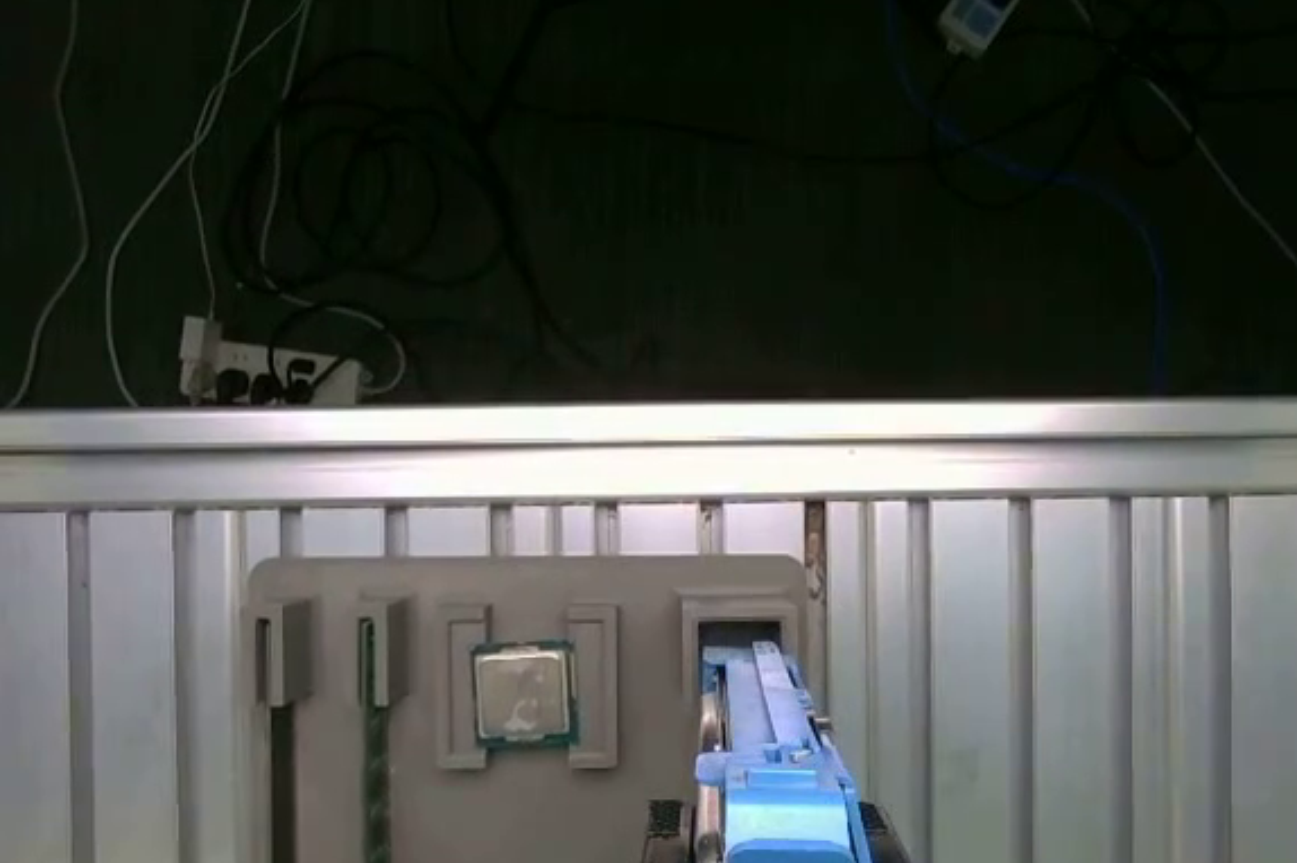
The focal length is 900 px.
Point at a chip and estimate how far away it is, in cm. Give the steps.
Location: (525, 694)
Endpoints: (521, 643), (526, 745)
Apparent span = sqrt((526 - 521)**2 + (745 - 643)**2) = 102 px
Real span ~ 3.6 cm
Depth = focal length * real span / apparent span = 900 * 3.6 / 102 = 31.8 cm
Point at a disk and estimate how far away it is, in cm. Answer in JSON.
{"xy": [778, 805], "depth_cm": 12.8}
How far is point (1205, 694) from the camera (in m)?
0.345
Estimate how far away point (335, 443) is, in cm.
33.4
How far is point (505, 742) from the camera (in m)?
0.319
